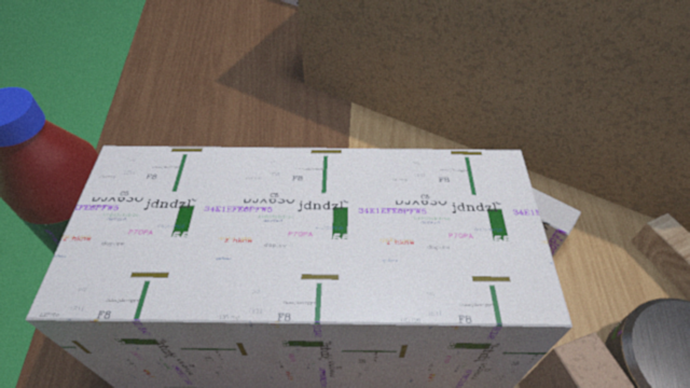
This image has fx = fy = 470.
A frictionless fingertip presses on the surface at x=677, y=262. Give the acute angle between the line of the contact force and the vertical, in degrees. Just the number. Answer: 89
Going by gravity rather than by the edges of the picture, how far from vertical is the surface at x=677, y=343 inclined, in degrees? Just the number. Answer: 90
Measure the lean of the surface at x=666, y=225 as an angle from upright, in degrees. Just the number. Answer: 90
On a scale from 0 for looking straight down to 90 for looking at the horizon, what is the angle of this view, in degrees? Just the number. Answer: 38
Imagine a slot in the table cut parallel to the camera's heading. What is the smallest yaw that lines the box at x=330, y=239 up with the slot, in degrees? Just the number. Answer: 89
